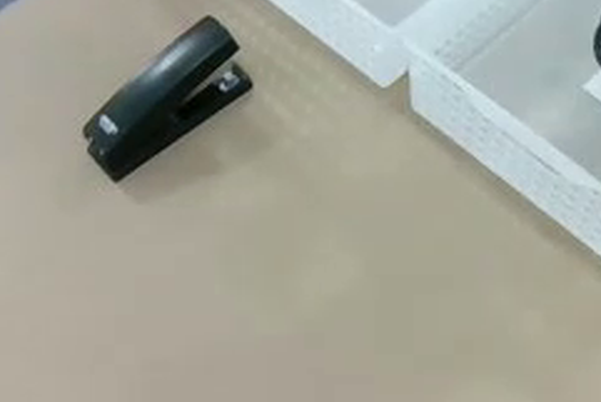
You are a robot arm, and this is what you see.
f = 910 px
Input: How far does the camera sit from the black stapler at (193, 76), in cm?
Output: 56.5
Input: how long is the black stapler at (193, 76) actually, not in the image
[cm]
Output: 11.6
